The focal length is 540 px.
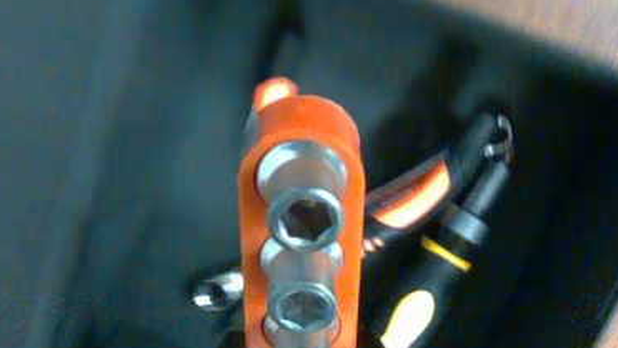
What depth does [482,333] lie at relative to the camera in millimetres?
258

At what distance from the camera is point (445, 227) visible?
22.9cm

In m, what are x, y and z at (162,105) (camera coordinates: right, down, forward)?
(-0.064, -0.030, 0.235)

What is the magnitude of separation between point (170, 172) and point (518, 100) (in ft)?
0.530

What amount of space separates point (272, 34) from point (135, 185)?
0.091 m

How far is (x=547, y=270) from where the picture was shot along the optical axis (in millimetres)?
223

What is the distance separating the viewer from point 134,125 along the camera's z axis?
22.1 centimetres

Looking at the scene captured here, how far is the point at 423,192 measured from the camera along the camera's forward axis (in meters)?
0.222

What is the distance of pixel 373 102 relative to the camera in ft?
0.791

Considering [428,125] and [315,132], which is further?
[428,125]

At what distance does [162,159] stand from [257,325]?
0.185 m

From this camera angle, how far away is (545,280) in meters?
0.221

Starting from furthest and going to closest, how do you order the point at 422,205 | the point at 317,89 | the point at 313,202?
the point at 317,89
the point at 422,205
the point at 313,202

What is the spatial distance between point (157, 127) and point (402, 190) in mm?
110

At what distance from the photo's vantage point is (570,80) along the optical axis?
23.0 cm

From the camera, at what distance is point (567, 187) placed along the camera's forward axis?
23.2cm

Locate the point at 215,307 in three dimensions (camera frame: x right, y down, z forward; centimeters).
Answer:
(-4.5, 6.4, 26.1)

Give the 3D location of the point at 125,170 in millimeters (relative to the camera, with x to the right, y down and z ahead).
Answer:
(-78, -1, 230)

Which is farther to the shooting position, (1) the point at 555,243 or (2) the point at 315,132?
(1) the point at 555,243

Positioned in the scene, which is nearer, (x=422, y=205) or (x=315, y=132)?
(x=315, y=132)

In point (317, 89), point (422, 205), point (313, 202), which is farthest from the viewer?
point (317, 89)

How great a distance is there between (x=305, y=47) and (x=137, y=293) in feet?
0.488

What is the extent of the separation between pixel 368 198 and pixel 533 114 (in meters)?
0.081
